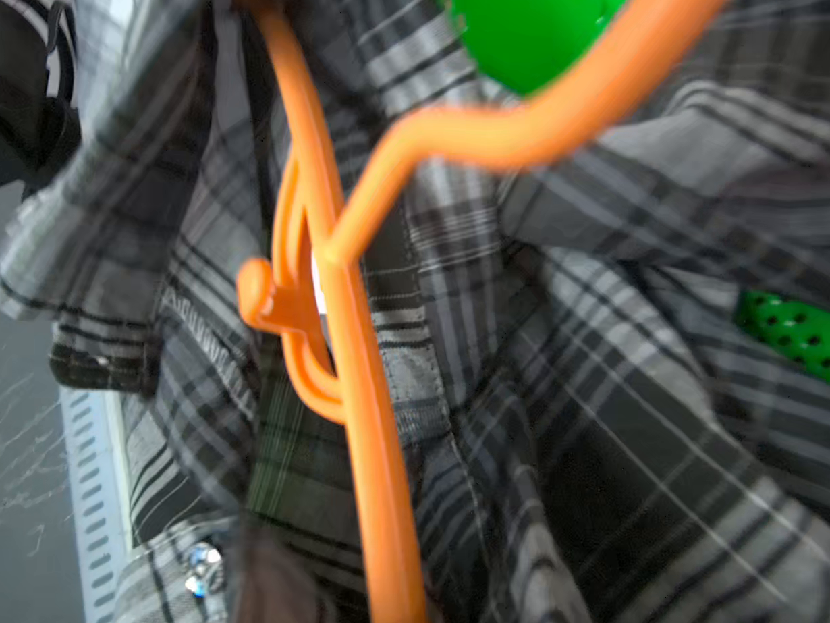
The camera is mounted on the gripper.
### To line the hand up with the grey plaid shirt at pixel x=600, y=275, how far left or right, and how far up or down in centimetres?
right: 4.4 cm; up: 4.9 cm

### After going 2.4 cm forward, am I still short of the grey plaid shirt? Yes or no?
yes

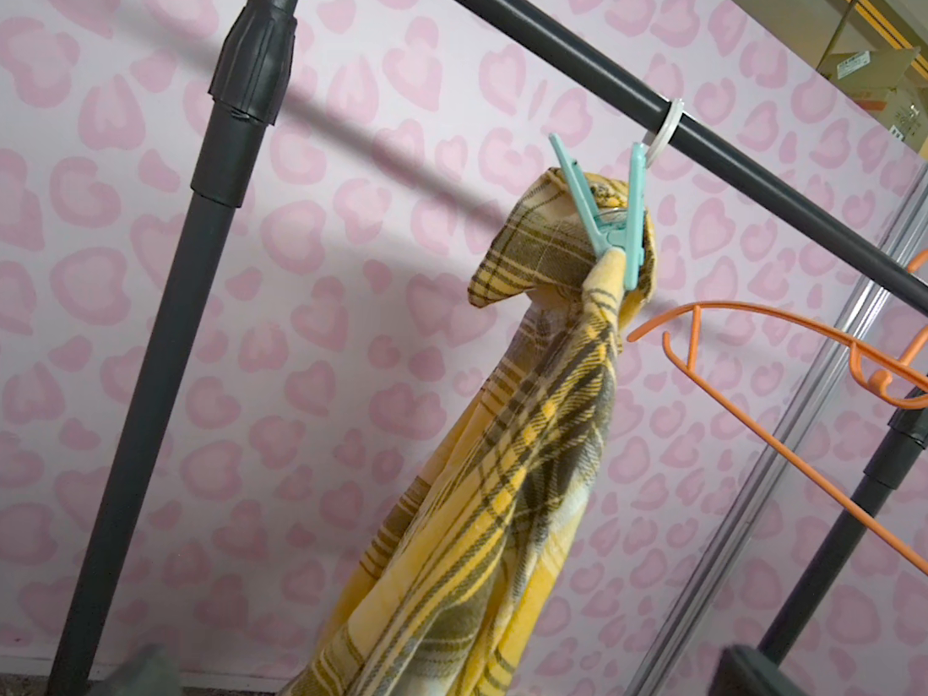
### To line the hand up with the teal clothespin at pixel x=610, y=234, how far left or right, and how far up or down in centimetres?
right: 7.1 cm; up: 2.0 cm

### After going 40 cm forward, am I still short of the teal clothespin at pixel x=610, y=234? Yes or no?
no

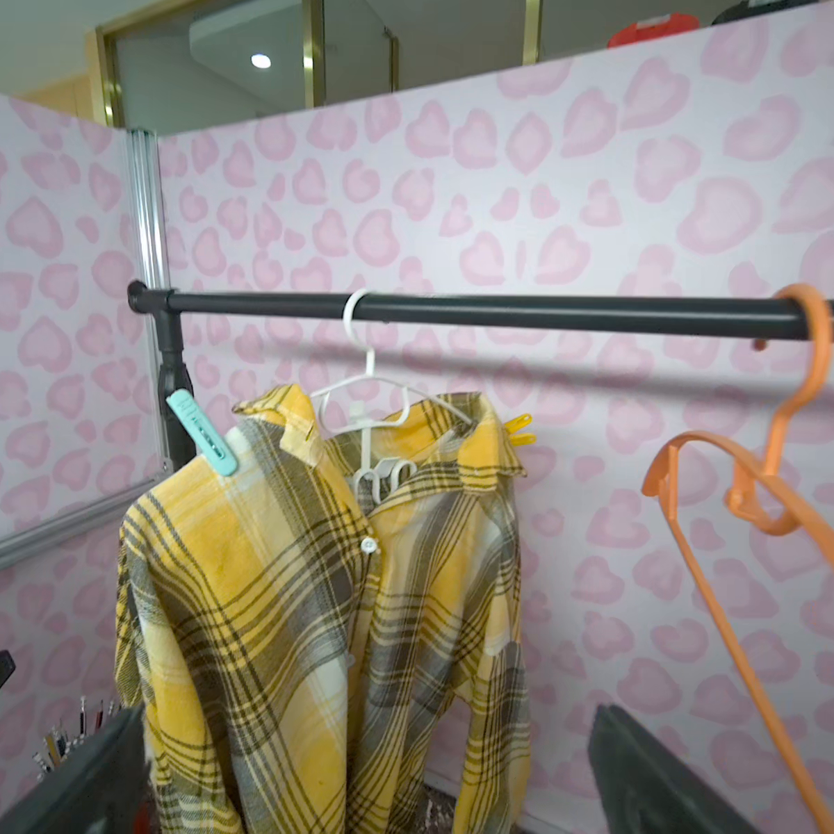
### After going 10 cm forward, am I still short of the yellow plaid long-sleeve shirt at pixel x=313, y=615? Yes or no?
yes

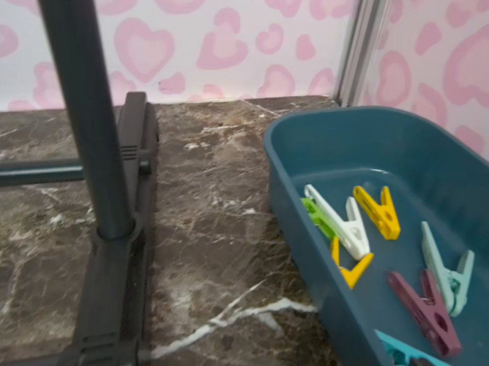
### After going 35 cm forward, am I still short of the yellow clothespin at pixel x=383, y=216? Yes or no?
no

